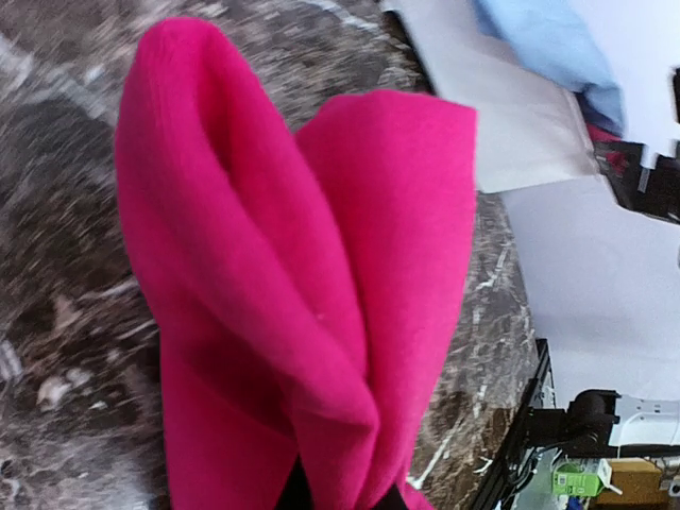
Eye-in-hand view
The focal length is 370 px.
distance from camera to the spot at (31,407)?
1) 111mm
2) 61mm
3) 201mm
1) 111mm
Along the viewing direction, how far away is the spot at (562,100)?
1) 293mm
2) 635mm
1) 293mm
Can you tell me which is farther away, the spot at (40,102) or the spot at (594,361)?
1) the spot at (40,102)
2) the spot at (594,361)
2) the spot at (594,361)
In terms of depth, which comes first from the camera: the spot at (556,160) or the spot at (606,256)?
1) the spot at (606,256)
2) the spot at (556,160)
2) the spot at (556,160)
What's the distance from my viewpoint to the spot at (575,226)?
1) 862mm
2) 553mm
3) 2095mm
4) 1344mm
2) 553mm
